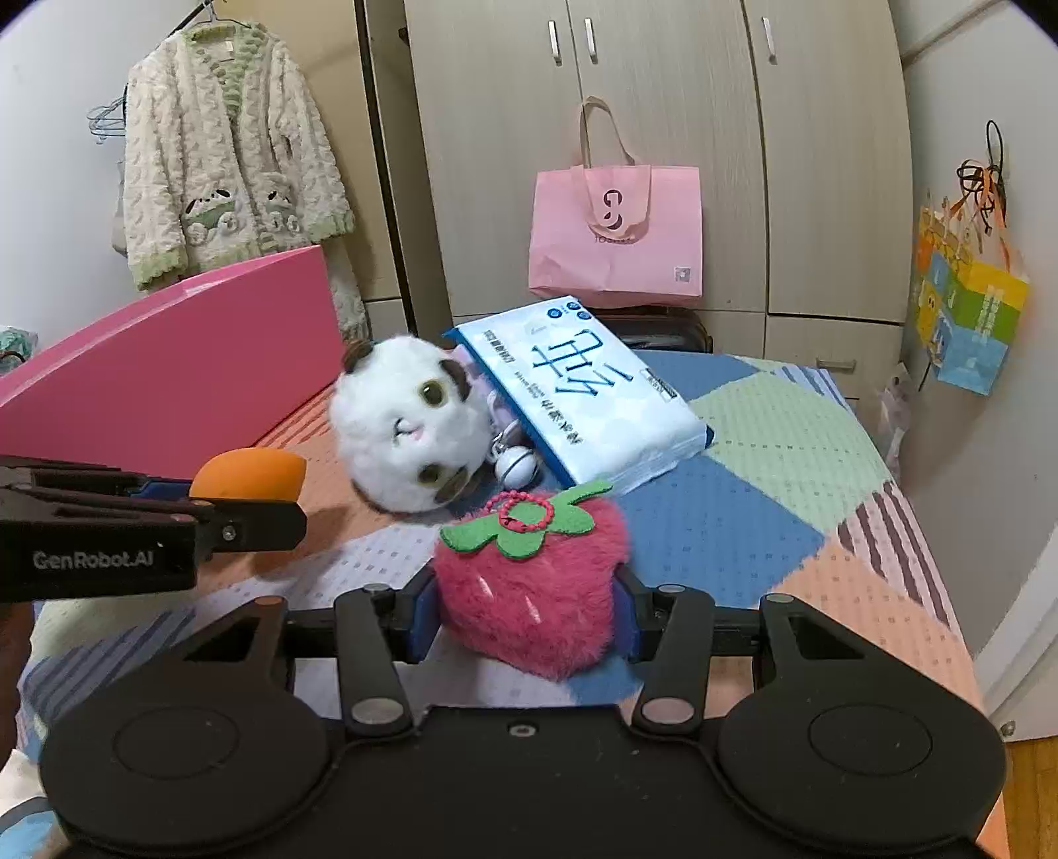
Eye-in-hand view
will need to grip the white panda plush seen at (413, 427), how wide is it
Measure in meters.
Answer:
Best guess: 0.063 m.
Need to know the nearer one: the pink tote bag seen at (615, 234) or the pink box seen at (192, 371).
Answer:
I'd say the pink box.
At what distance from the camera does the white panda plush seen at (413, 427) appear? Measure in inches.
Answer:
Somewhere near 7.2 in.
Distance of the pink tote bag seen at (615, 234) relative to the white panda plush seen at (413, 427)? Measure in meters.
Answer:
About 0.757 m.
